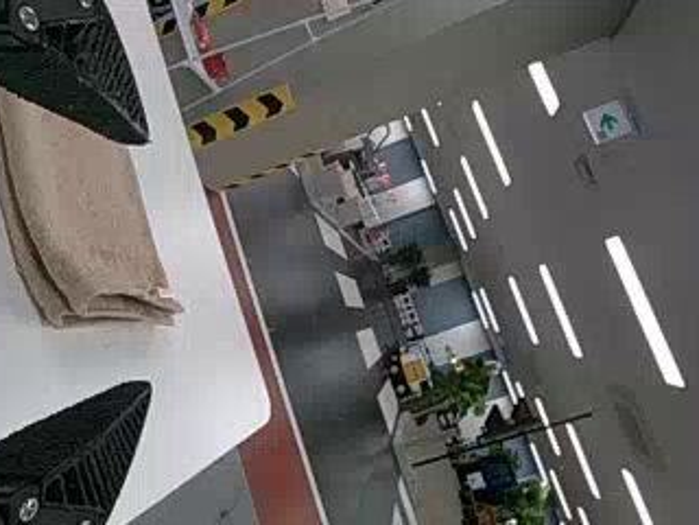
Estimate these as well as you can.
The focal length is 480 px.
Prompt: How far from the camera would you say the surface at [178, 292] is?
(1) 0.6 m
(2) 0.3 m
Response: 1

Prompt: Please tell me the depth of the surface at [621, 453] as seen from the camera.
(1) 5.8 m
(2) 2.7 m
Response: 1

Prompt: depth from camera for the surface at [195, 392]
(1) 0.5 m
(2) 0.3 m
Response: 1

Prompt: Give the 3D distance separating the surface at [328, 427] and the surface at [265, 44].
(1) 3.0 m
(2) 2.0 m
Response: 1

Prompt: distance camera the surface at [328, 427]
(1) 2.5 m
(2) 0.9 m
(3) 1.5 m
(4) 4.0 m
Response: 4

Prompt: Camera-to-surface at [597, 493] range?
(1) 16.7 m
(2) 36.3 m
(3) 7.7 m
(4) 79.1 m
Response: 3

